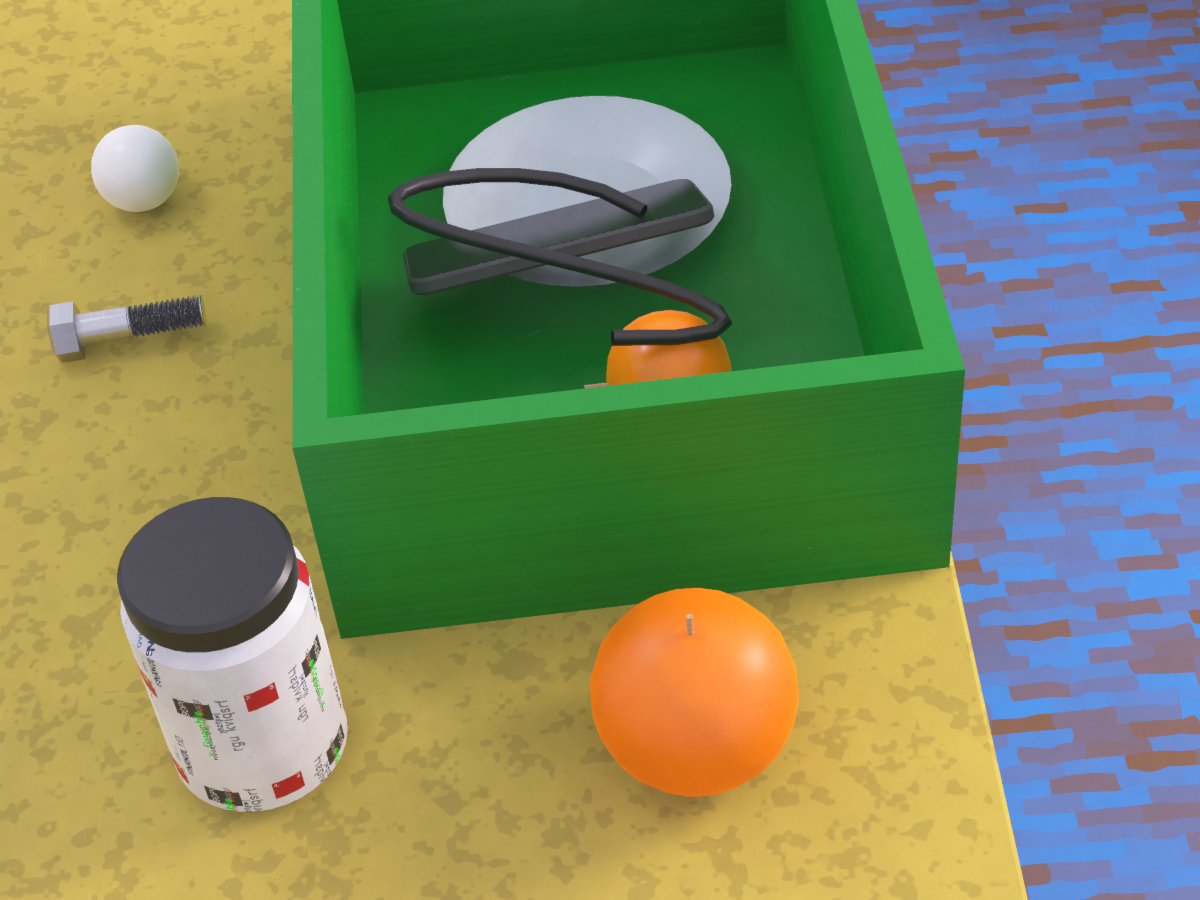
Comparing how far the phone @ (558,236) and pixel (281,747) are from the camera, the farther is the phone @ (558,236).
Straight-line distance, the phone @ (558,236) to pixel (1031,549): 38.3 inches.
From where the picture was taken, the bolt @ (117,324) is about 40.8 inches away.
The range from the camera to pixel (498,199) is 42.9 inches.
The distance of the ball @ (135,168) from the bolt @ (117,324) is about 3.7 inches.
